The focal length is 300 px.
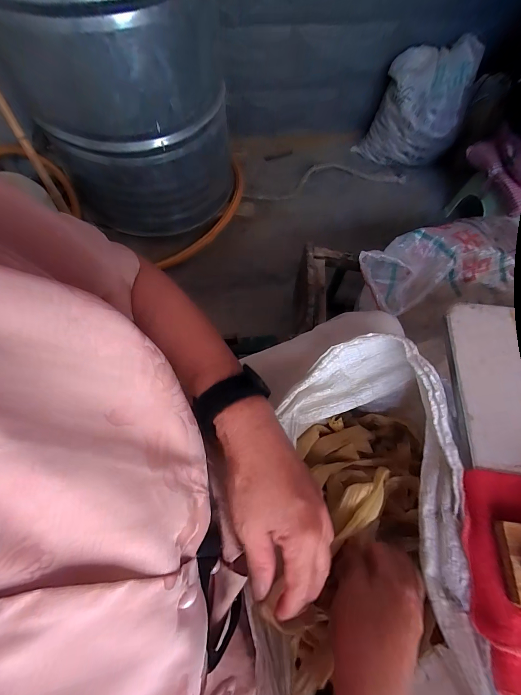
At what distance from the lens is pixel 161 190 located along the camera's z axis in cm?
92.0

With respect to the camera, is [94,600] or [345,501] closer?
[94,600]

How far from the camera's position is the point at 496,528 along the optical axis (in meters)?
0.27

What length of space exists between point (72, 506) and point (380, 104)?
5.618ft

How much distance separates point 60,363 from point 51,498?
2.31 inches

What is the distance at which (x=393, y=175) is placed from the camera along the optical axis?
4.138 ft

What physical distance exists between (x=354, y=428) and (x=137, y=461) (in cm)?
35.1

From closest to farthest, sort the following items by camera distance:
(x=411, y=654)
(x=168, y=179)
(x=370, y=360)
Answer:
(x=411, y=654), (x=370, y=360), (x=168, y=179)

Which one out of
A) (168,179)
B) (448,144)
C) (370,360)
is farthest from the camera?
(448,144)

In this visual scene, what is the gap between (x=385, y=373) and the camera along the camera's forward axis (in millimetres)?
374

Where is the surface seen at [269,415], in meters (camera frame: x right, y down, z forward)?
(0.008, 0.055, 0.249)

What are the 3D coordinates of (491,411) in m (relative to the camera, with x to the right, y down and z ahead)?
(0.252, 0.070, 0.332)

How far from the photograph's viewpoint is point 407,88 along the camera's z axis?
43.32 inches

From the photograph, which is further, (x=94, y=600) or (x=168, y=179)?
(x=168, y=179)

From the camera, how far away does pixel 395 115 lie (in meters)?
1.16

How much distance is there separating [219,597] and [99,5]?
0.90m

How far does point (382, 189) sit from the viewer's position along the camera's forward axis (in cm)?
125.7

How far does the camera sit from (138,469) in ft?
0.51

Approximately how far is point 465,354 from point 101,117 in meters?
0.92

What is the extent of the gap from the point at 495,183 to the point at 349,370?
974 mm

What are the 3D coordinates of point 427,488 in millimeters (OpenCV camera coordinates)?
(178, 150, 323)

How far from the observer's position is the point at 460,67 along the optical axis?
41.70 inches

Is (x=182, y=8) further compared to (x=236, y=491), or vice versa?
(x=182, y=8)
